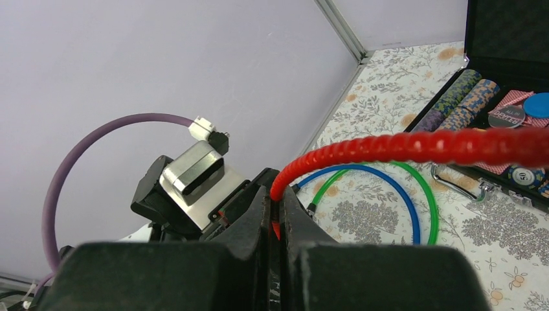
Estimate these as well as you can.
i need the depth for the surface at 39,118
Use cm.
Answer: 56.3 centimeters
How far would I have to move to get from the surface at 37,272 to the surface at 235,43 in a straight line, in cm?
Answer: 71.5 centimeters
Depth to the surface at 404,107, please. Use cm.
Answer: 67.7 centimeters
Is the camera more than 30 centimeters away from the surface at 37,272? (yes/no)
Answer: yes
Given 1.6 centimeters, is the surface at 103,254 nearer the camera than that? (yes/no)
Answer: no
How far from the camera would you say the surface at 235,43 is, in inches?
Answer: 28.8 inches
